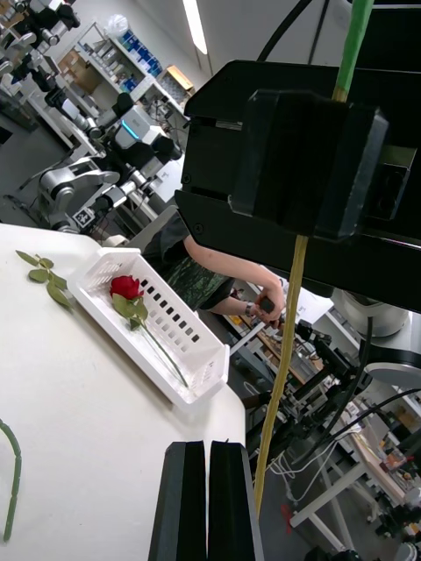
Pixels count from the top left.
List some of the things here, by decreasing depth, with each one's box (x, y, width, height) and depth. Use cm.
cardboard box: [59, 50, 44, 45], 573.6 cm
blue storage bin: [149, 56, 13, 21], 573.3 cm
cardboard box: [166, 65, 27, 26], 570.7 cm
blue storage bin: [138, 44, 12, 18], 568.9 cm
metal shelving unit: [61, 22, 128, 99], 567.8 cm
blue storage bin: [127, 35, 12, 17], 565.8 cm
blue storage bin: [118, 30, 14, 19], 560.1 cm
white plastic basket: [68, 248, 161, 162], 89.8 cm
red rose: [110, 276, 34, 24], 81.2 cm
green leaf sprig: [112, 294, 77, 93], 80.6 cm
green leaf sprig: [16, 251, 57, 58], 67.2 cm

